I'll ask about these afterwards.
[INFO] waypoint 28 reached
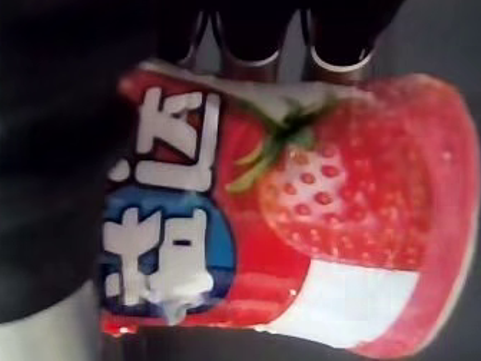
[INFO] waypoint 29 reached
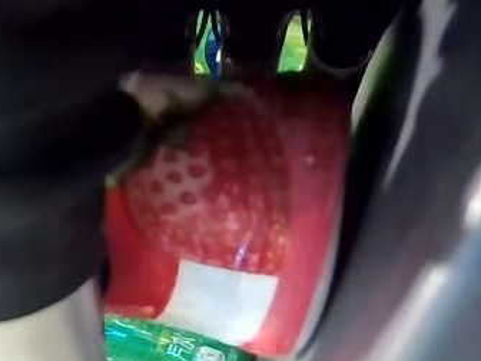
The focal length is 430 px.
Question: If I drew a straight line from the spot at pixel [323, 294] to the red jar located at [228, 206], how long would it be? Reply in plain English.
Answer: The Euclidean distance from the spot at pixel [323, 294] to the red jar located at [228, 206] measures 1.1in.

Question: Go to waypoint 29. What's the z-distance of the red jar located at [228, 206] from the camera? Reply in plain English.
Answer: The z-distance from the camera to the red jar located at [228, 206] is 3.4in.

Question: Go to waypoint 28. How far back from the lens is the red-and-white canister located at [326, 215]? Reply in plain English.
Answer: The red-and-white canister located at [326, 215] lies at roughly 3.7in from the camera.

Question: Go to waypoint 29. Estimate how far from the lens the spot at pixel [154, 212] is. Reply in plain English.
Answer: The depth of the spot at pixel [154, 212] is 3.4in.

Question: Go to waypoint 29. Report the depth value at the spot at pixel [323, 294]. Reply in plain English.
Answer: Measured from the camera, the spot at pixel [323, 294] is 3.7in away.

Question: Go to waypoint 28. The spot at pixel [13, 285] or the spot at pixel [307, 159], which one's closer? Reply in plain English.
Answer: Out of the spot at pixel [307, 159] and the spot at pixel [13, 285], closest to the camera is the spot at pixel [13, 285].

